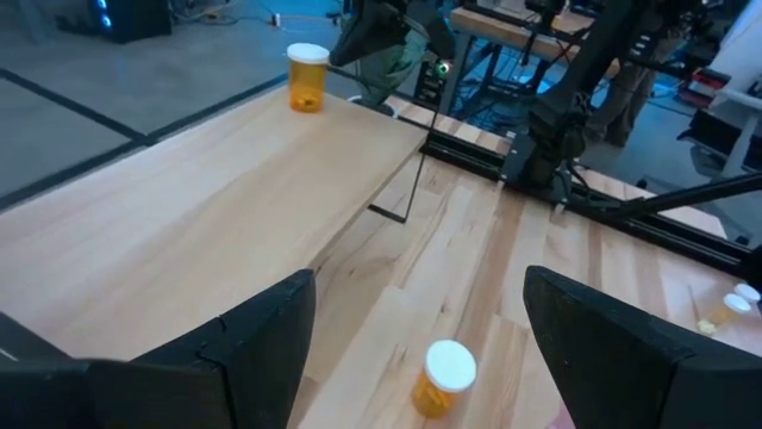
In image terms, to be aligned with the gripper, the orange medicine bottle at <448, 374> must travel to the left.
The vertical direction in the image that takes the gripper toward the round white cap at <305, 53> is up.
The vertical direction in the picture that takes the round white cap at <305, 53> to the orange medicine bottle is down.
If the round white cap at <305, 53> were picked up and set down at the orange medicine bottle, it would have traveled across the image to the right.
